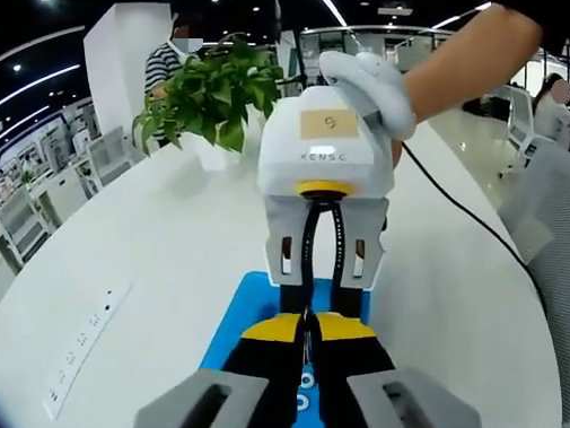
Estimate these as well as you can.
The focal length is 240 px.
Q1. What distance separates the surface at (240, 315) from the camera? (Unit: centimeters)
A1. 21.2cm.

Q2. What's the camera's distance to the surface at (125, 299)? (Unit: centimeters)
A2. 28.7cm.

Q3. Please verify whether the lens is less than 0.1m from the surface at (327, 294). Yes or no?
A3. No.

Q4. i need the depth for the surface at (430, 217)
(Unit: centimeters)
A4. 32.5cm.

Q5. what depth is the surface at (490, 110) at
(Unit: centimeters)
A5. 314.0cm.

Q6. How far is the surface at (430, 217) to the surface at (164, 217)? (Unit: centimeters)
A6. 50.8cm.

